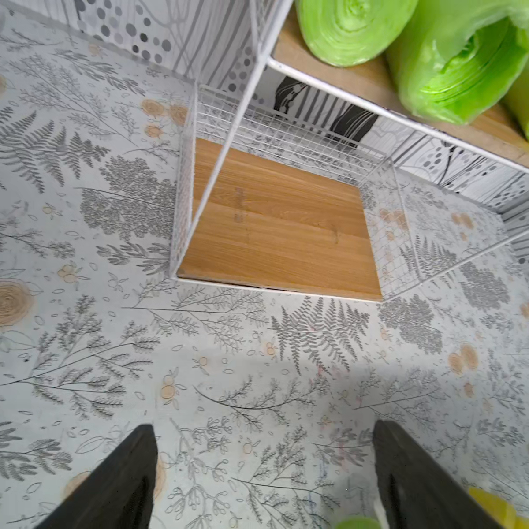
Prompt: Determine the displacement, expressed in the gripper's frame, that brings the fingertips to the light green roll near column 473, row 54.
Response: Right 9.4 cm, then up 10.7 cm, then forward 9.6 cm

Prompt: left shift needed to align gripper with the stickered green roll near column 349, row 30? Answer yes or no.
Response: No

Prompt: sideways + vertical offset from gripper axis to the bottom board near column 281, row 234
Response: Right 2.6 cm, then down 5.4 cm

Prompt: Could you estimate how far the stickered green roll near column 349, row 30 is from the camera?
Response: 12.3 cm

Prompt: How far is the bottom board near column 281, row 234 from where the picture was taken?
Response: 39.3 cm

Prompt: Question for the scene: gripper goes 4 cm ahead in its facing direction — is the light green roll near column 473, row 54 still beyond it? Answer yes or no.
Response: Yes

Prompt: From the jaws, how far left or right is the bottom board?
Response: Right 2.6 cm

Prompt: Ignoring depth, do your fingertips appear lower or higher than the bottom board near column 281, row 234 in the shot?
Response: Lower

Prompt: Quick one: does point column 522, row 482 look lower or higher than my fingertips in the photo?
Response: Lower

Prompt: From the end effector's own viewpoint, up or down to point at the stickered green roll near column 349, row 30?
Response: Up

